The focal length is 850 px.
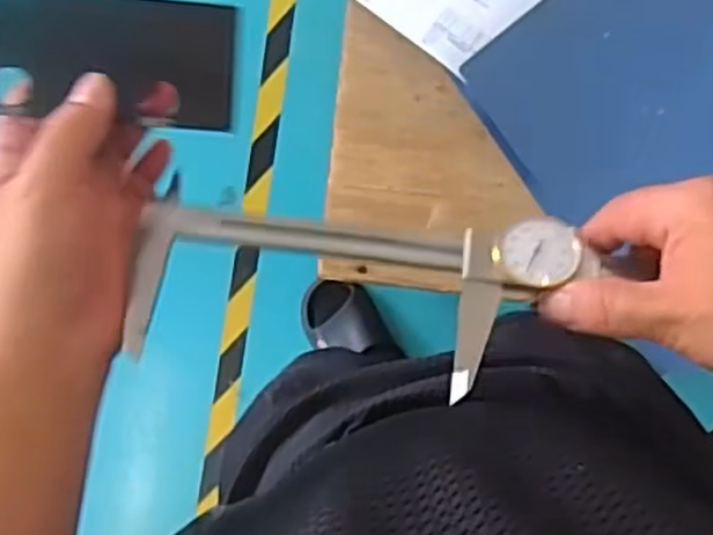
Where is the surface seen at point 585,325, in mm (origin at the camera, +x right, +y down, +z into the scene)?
(96, 25, 359)

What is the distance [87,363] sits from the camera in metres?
0.36

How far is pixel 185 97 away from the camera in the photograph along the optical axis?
1778mm

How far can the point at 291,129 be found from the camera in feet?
4.17

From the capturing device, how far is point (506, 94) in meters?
0.68

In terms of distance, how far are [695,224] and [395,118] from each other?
15.56 inches

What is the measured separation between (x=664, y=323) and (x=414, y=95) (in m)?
0.40

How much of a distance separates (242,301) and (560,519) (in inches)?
40.87

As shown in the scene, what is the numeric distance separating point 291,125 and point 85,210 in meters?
0.94

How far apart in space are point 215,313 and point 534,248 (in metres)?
0.95

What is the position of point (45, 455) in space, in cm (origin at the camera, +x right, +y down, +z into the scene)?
(-12.6, 7.6, 34.6)

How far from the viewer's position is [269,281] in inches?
51.10

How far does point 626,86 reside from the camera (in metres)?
0.67

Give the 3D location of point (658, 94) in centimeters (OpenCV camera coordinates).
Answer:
(23.7, -13.6, 67.2)

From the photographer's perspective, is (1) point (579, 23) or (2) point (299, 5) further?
(2) point (299, 5)

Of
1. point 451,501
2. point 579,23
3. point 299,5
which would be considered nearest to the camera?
point 451,501

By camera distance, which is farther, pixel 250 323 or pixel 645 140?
pixel 250 323

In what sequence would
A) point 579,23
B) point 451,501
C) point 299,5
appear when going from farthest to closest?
point 299,5, point 579,23, point 451,501

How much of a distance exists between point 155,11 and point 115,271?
149.7 centimetres

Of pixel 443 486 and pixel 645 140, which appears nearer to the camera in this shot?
pixel 443 486

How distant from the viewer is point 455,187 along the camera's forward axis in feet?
2.34

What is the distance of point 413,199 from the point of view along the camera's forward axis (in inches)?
28.05

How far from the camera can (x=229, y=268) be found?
127.6 cm
